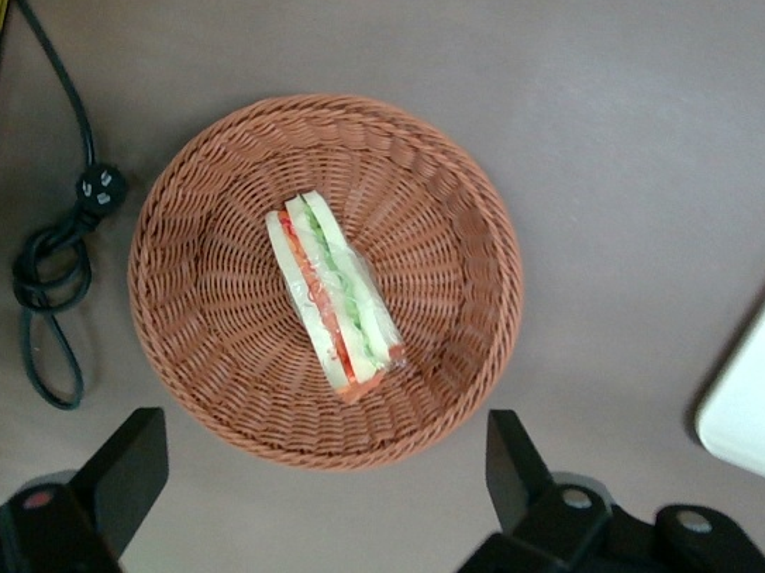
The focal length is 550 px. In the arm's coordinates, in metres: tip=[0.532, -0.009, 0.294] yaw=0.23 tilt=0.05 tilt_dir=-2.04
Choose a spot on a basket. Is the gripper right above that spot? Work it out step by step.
Basket: pixel (221, 318)
Going straight down, the gripper lands at: (365, 238)
Gap right in the picture ~ -0.121 m
Gap up in the picture ~ -0.069 m
Picture right, in the arm's axes = (cos(yaw), sin(yaw)) = (cos(0.23), sin(0.23)) = (0.974, 0.228)
Picture up, in the arm's axes = (-sin(yaw), cos(yaw)) = (-0.228, 0.974)
Move = gap right * picture right + gap up * picture up = -0.121 * (0.974, 0.228) + (-0.069) * (-0.228, 0.974) = (-0.102, -0.095) m
New position = tip + move = (0.532, -0.009) + (-0.102, -0.095) = (0.430, -0.104) m
Length of the move = sqrt((-0.102)**2 + (-0.095)**2) = 0.139 m
Lined up (within 0.02 m)? 0.139 >= 0.02, so no
